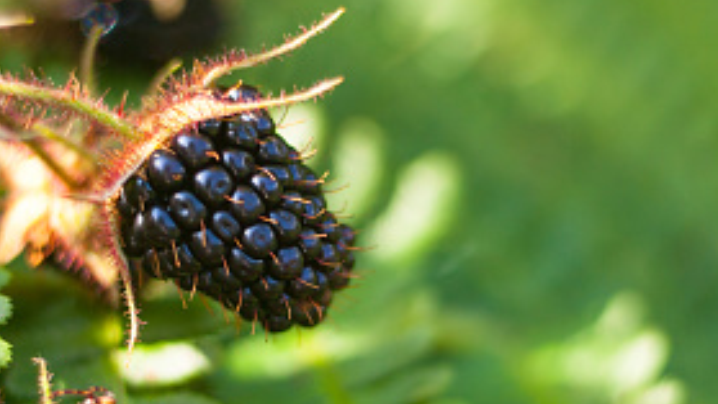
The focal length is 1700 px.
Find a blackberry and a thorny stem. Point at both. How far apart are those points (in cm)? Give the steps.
Blackberry: at (238, 220), depth ~ 14.0 cm
Thorny stem: at (47, 99), depth ~ 13.6 cm
Gap in the image plane ~ 1.8 cm
Depth gap = 14.0 - 13.6 = 0.4 cm
Total distance = sqrt(gap in the image plane**2 + depth gap**2) = sqrt(1.8**2 + 0.4**2) = 1.8 cm
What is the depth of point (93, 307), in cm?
15.3
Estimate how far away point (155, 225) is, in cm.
14.0
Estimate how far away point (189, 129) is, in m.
0.141
